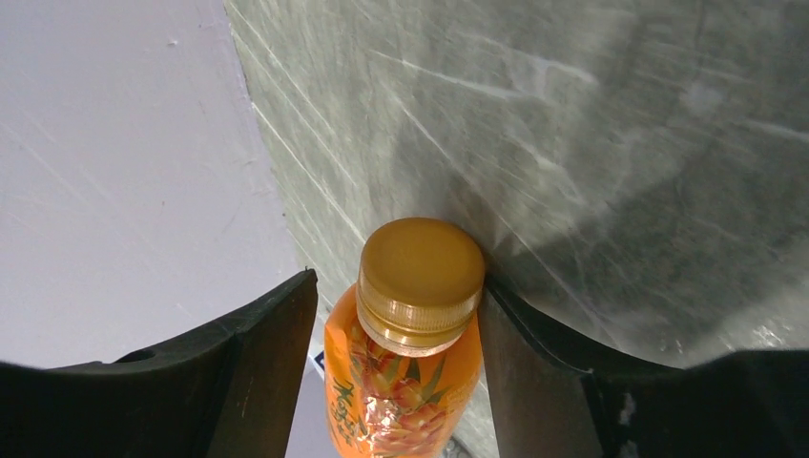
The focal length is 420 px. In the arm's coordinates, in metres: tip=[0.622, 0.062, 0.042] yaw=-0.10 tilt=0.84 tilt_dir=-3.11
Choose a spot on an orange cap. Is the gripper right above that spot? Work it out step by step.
Orange cap: pixel (423, 267)
Going straight down, the gripper lands at: (395, 279)
Gap right in the image ≈ 0.011 m
Gap up in the image ≈ 0.020 m
Image right, in the arm's axes = (cos(yaw), sin(yaw)) = (cos(-0.10), sin(-0.10)) = (0.995, -0.100)
Image up, in the arm's axes = (-sin(yaw), cos(yaw)) = (0.100, 0.995)
Move = gap right × image right + gap up × image up = 0.011 × (0.995, -0.100) + 0.020 × (0.100, 0.995) = (0.013, 0.019) m
New position = tip + move = (0.622, 0.062) + (0.013, 0.019) = (0.635, 0.081) m
Distance to move = √(0.013² + 0.019²) = 0.023 m
Lined up (within 0.02 m)? 0.023 ≥ 0.02, so no
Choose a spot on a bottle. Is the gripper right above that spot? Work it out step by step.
Bottle: pixel (403, 352)
Going straight down, the gripper lands at: (395, 279)
Gap right in the image ≈ 0.022 m
Gap up in the image ≈ 0.002 m
Image right, in the arm's axes = (cos(yaw), sin(yaw)) = (cos(-0.10), sin(-0.10)) = (0.995, -0.100)
Image up, in the arm's axes = (-sin(yaw), cos(yaw)) = (0.100, 0.995)
Move = gap right × image right + gap up × image up = 0.022 × (0.995, -0.100) + 0.002 × (0.100, 0.995) = (0.022, 0.000) m
New position = tip + move = (0.622, 0.062) + (0.022, 0.000) = (0.644, 0.062) m
Distance to move = √(0.022² + 0.000²) = 0.022 m
Lined up (within 0.02 m)? 0.022 ≥ 0.02, so no
